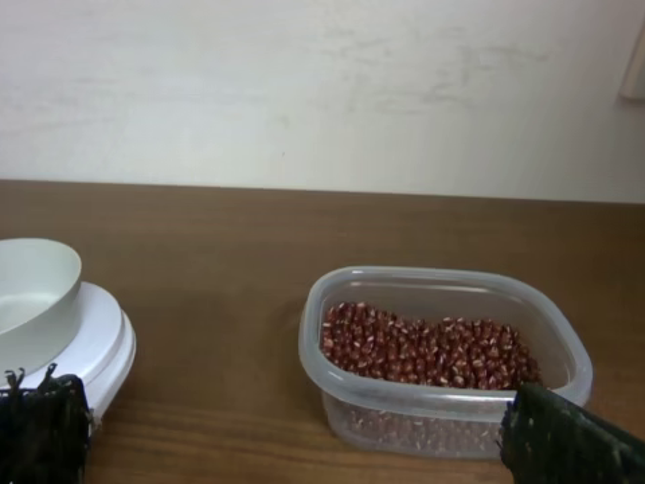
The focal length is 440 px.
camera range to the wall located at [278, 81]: 561 mm.
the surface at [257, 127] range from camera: 591 mm.
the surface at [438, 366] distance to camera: 273 mm.
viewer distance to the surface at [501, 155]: 595 mm.
